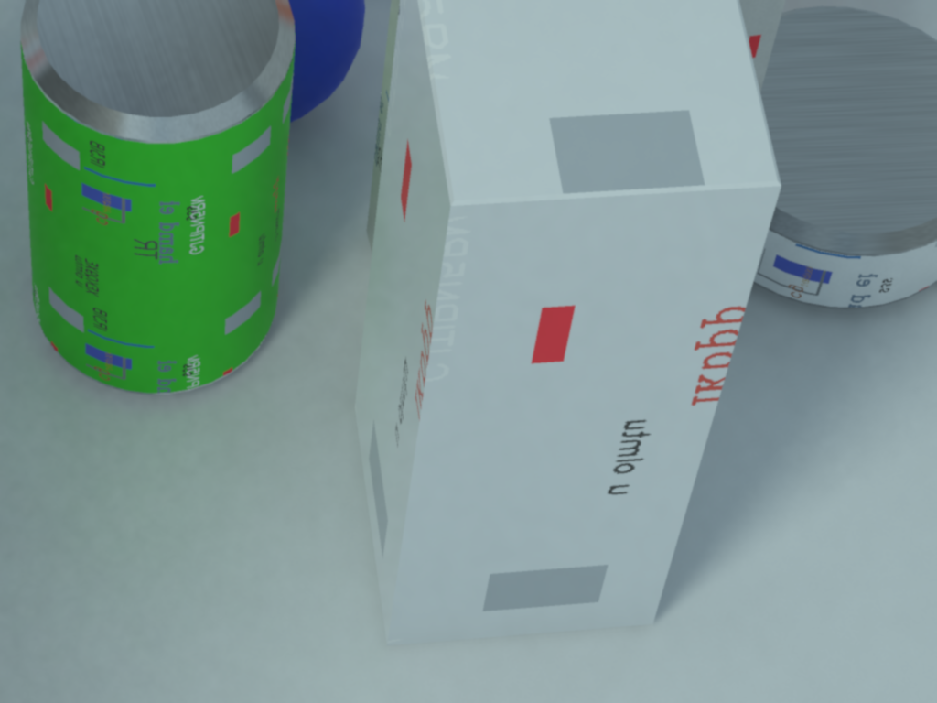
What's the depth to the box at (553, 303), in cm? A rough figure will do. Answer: 69 centimeters.
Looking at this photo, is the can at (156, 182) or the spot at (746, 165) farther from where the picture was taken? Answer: The can at (156, 182).
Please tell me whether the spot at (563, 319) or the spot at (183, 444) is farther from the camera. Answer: The spot at (183, 444).
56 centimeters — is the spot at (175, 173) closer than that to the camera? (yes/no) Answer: No.
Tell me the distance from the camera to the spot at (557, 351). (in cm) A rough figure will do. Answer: 71 centimeters.
